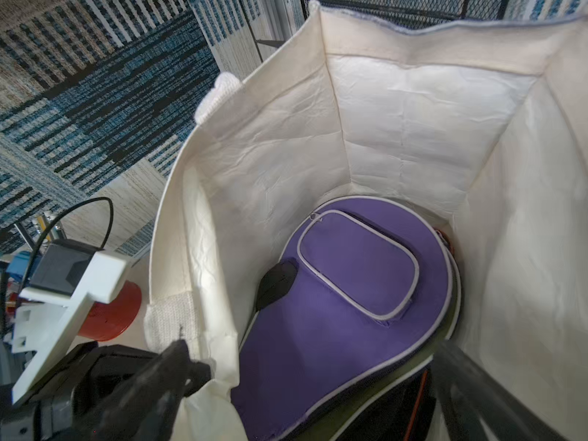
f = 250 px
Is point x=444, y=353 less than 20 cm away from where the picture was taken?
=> Yes
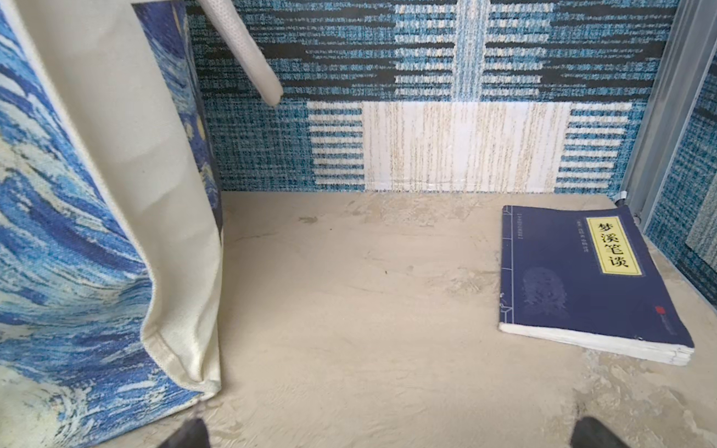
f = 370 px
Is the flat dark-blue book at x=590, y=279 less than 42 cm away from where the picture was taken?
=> Yes
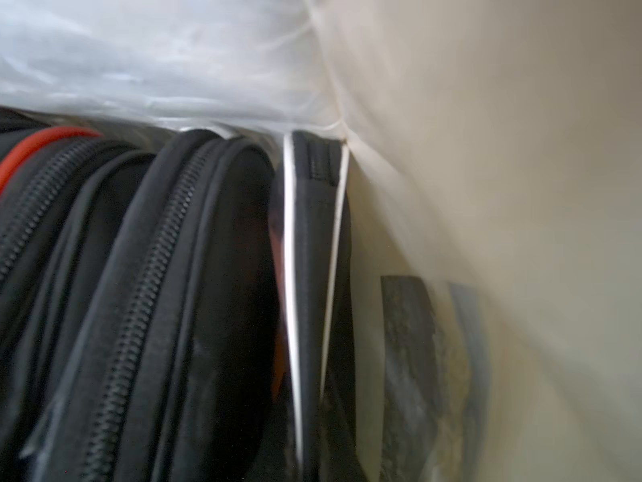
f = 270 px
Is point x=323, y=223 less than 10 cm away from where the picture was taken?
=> Yes
